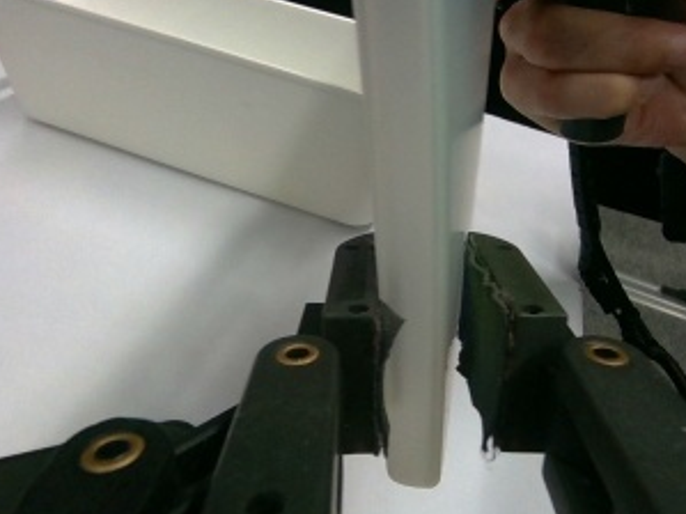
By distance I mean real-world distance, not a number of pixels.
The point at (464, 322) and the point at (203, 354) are 17.0 centimeters apart.
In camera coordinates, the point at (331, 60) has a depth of 35.2 centimeters.
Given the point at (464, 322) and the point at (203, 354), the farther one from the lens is the point at (203, 354).
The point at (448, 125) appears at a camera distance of 7.1 centimeters.
